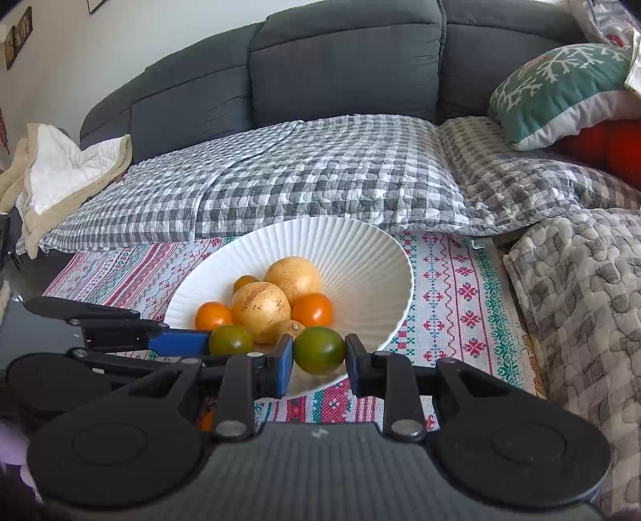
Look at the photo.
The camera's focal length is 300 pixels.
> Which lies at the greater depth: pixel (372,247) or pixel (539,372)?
pixel (372,247)
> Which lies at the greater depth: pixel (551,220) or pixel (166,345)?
pixel (551,220)
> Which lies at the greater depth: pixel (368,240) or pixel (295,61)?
pixel (295,61)
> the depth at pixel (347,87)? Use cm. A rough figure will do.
67
